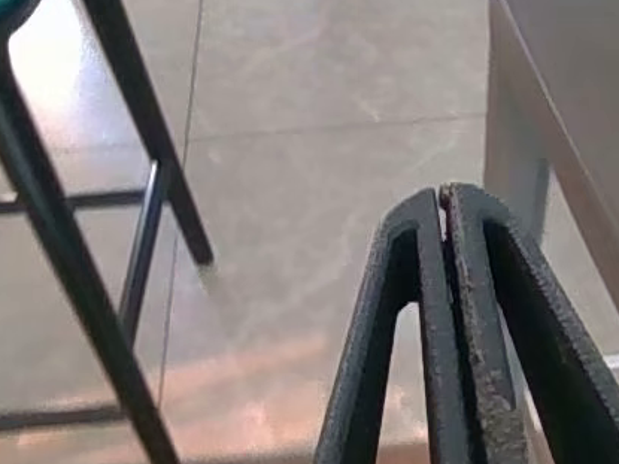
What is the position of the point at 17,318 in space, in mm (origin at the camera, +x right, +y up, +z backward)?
(-367, -109, -1235)

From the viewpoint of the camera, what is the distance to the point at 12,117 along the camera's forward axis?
0.75m

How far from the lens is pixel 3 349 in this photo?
3.925ft

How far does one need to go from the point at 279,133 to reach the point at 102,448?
61.1 cm

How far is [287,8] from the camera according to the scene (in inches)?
71.67

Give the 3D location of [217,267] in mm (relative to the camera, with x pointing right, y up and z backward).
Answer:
(-121, -47, -1286)

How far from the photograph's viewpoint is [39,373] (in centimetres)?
116.2

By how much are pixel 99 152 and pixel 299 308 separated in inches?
19.13

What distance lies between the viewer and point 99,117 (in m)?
1.59

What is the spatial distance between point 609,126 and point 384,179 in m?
0.92

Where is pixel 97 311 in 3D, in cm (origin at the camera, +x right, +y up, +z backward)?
(-18.7, -7.0, -86.5)

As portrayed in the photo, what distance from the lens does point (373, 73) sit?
1621mm

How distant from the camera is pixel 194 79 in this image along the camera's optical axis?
165.0 centimetres

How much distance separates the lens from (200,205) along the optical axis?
1.39m

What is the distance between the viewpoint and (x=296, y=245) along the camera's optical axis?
1.30 m

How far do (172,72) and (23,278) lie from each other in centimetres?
52.6
